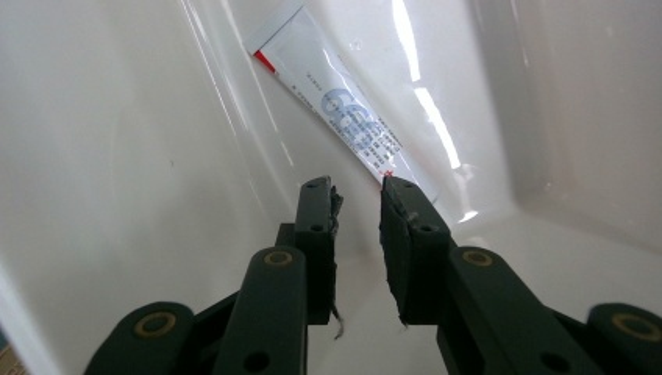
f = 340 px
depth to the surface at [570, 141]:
7 in
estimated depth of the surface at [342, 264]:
7 in
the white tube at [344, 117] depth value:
7 in
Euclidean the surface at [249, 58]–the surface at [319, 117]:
2 in
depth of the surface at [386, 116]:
7 in
